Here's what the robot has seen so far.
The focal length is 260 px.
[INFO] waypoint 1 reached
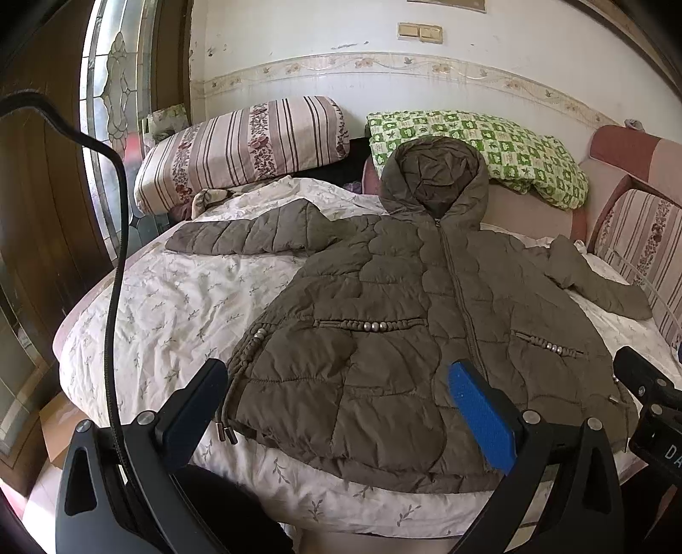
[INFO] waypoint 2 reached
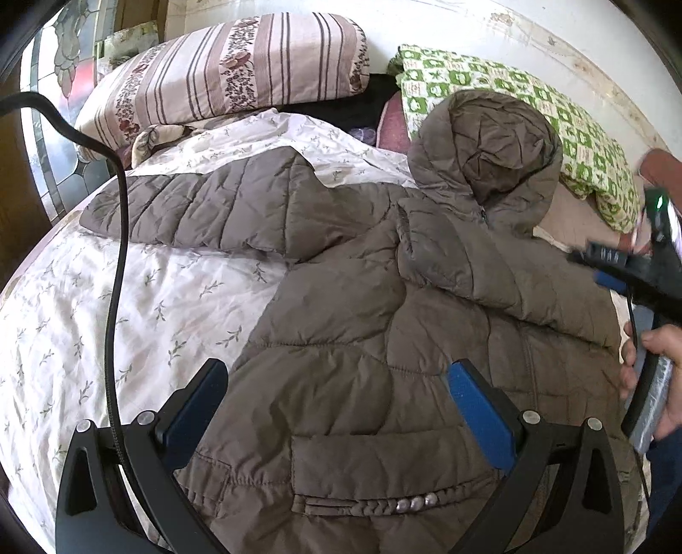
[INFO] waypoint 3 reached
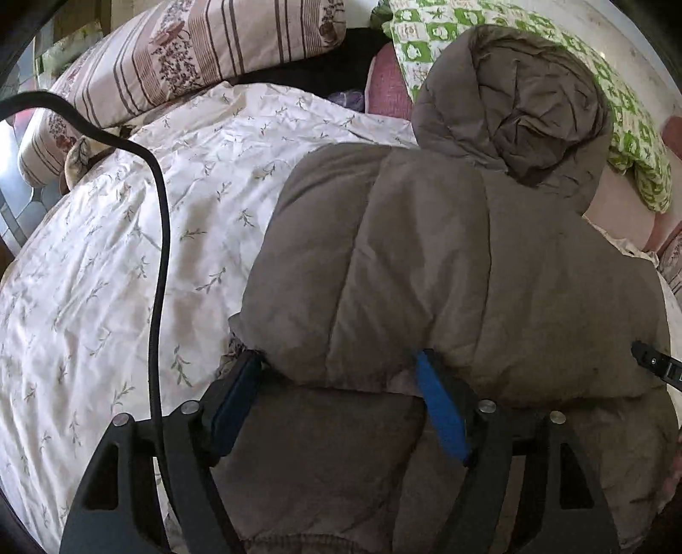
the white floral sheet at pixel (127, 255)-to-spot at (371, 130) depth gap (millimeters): 132
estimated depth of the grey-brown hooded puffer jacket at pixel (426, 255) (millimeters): 108
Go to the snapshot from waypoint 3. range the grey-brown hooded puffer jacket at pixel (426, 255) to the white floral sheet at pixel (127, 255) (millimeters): 236
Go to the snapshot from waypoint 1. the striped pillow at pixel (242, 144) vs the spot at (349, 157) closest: striped pillow at pixel (242, 144)
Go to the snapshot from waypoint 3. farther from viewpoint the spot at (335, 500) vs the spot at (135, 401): spot at (135, 401)
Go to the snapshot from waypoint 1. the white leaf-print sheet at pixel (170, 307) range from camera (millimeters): 352
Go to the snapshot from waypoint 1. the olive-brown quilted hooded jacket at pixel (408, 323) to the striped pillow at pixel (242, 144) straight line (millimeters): 712
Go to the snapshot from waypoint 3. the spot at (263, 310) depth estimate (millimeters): 110
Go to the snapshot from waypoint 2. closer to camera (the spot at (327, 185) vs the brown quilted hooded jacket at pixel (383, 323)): brown quilted hooded jacket at pixel (383, 323)
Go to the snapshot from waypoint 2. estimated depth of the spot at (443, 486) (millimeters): 120
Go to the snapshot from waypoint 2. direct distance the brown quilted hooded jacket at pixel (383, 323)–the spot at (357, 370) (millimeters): 47
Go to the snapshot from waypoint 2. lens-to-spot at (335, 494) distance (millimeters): 115
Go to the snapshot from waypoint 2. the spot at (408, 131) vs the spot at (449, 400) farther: spot at (408, 131)
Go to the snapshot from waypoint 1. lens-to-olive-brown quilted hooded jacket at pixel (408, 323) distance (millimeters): 312
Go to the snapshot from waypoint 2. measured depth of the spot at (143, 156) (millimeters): 376
